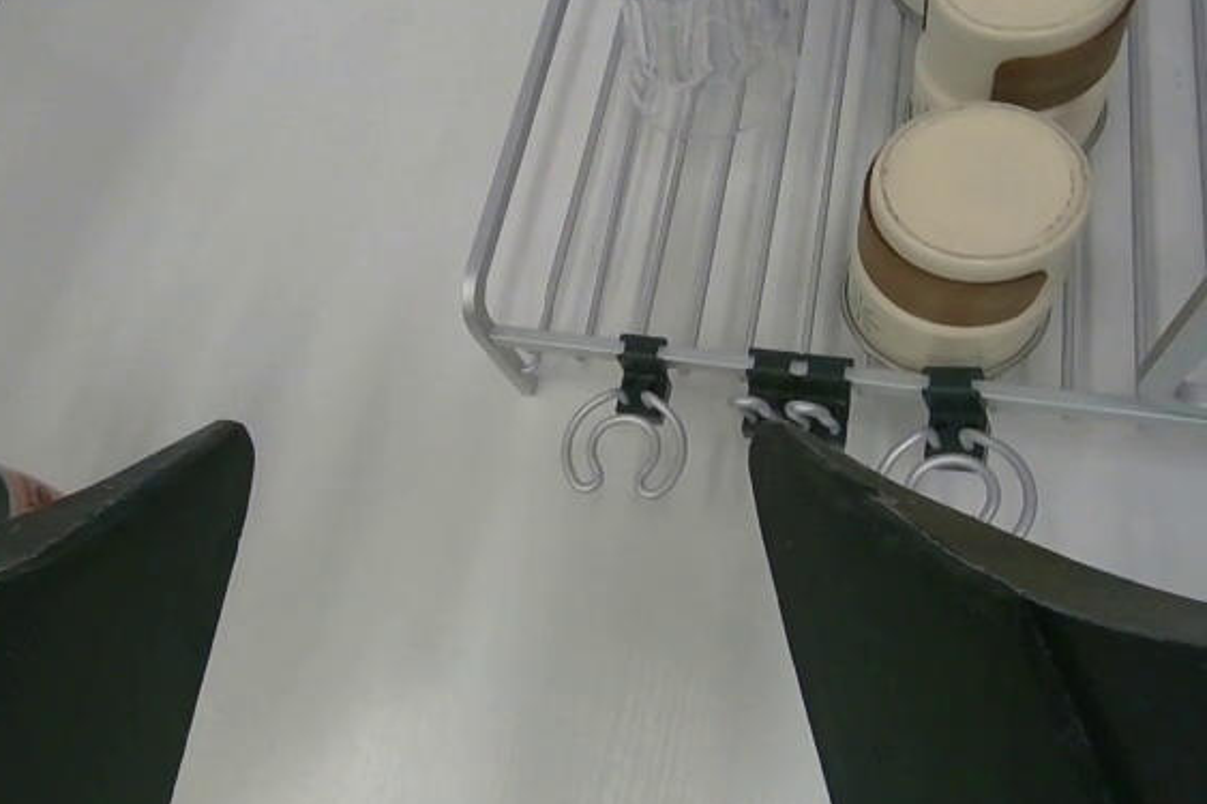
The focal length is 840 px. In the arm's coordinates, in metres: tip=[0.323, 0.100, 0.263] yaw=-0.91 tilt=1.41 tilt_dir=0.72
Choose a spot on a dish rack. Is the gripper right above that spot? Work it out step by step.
Dish rack: at (723, 221)
Spot straight below the gripper: (700, 650)
Offset right in the picture ~ 0.035 m
Offset up in the picture ~ 0.207 m
Picture right, in the arm's axes = (cos(yaw), sin(yaw)) = (cos(-0.91), sin(-0.91)) = (0.614, -0.790)
Picture up, in the arm's axes = (-sin(yaw), cos(yaw)) = (0.790, 0.614)
Move = offset right * picture right + offset up * picture up = 0.035 * (0.614, -0.790) + 0.207 * (0.790, 0.614) = (0.185, 0.099) m
Goal = tip + move = (0.323, 0.100) + (0.185, 0.099) = (0.508, 0.199) m
Length of the move = sqrt(0.185**2 + 0.099**2) = 0.210 m
Lined up (within 0.02 m)? 0.210 >= 0.02, so no
